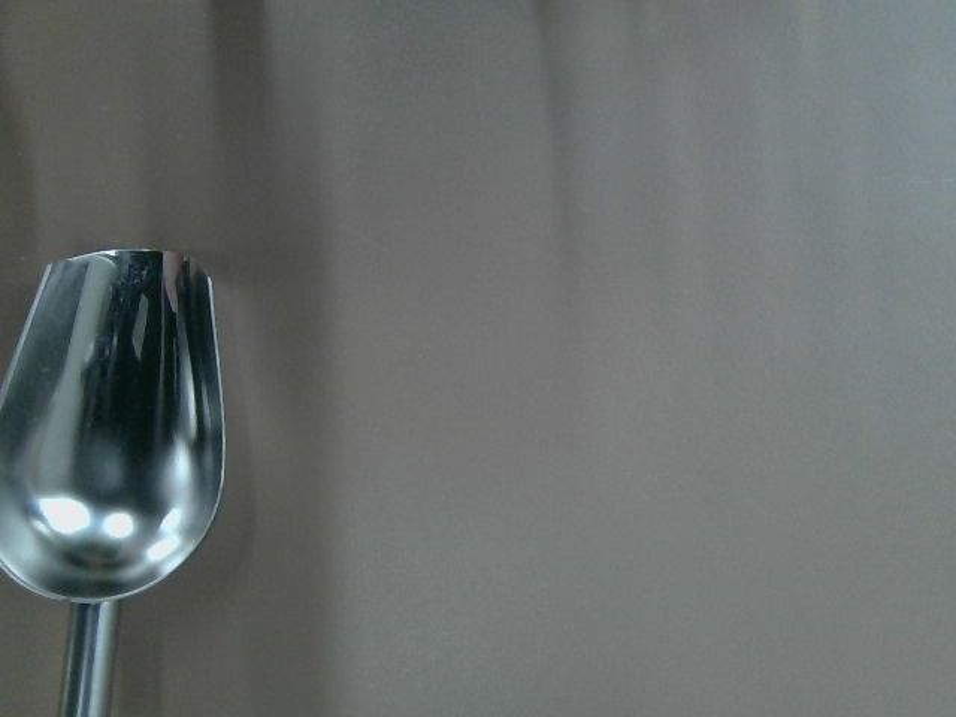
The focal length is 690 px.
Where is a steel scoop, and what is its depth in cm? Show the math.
Location: (112, 433)
Edges: (112, 250), (112, 660)
Size in the image = 660 − 250 = 410 px
Actual size ≈ 16.9 cm
Depth = focal length × actual size / size in the image = 690 × 16.9 / 410 = 28.4 cm
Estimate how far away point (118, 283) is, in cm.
29.2
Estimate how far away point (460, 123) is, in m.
0.32
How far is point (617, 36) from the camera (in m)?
0.32
